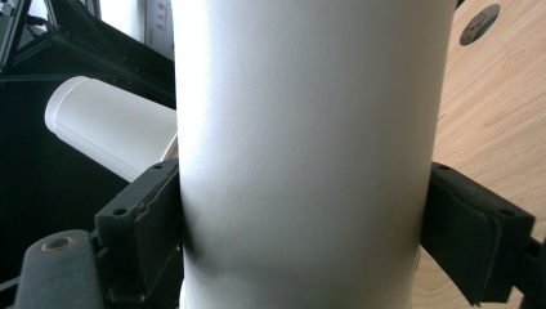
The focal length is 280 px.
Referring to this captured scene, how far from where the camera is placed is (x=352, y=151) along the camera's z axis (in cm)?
6.0

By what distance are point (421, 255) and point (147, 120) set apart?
26.6cm

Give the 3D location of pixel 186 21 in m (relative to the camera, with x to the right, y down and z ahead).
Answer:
(-0.020, -0.031, 0.065)

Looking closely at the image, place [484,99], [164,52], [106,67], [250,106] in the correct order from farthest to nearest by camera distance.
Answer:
[164,52], [106,67], [484,99], [250,106]

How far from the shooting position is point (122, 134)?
0.737 feet

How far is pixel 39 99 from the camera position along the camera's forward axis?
1.421 m

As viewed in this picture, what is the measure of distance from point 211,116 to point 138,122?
19.0 cm

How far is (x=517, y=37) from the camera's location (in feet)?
0.854

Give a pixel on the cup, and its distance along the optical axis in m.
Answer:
(309,148), 0.060 m

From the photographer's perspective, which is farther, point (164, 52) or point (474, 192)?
point (164, 52)

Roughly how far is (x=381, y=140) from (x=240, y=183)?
0.033 metres

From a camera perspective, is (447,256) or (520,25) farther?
(520,25)

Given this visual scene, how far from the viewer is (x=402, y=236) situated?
0.072 metres

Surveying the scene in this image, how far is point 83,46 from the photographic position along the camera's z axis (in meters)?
1.596

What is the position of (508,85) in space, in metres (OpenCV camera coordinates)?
(0.208, -0.061, 0.244)

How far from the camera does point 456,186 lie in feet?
0.247

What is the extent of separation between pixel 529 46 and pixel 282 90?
0.980ft

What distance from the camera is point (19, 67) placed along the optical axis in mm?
1472
